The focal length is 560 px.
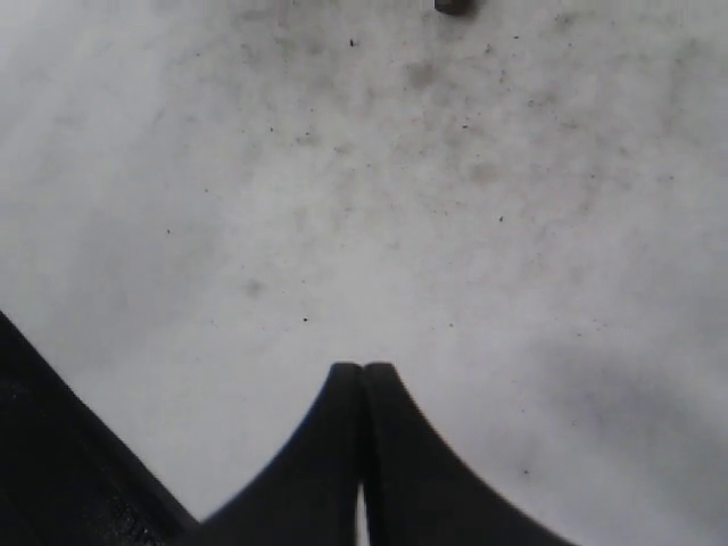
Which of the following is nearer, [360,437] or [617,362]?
[360,437]

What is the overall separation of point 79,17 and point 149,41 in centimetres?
6.6

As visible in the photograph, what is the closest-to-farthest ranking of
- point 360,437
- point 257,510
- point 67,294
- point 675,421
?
point 257,510, point 360,437, point 675,421, point 67,294

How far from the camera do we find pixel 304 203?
0.926 feet

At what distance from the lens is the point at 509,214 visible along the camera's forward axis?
24.0 centimetres

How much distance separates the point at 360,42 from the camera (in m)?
0.28

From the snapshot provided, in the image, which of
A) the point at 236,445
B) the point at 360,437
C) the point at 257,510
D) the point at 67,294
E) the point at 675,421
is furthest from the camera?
the point at 67,294

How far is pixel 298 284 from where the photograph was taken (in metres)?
0.28

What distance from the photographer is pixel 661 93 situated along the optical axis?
0.718 ft

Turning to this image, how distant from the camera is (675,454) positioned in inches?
8.24

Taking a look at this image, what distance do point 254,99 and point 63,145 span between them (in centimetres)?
14.5

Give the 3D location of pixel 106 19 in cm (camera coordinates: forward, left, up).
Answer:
(34.8, 16.0, 14.1)

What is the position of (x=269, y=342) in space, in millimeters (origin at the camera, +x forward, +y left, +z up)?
(286, 49, -48)

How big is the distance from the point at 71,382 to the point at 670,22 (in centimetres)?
36.4

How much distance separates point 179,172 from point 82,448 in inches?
6.72

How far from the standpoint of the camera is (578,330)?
0.23 metres

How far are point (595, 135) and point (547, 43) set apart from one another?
0.04 meters

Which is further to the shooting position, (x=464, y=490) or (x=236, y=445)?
(x=236, y=445)

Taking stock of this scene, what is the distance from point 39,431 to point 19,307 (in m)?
0.08

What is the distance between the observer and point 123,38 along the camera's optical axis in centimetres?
34.1

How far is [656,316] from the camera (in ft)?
0.70

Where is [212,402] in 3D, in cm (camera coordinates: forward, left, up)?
(29.8, 8.1, -8.2)

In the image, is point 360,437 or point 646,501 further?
point 646,501
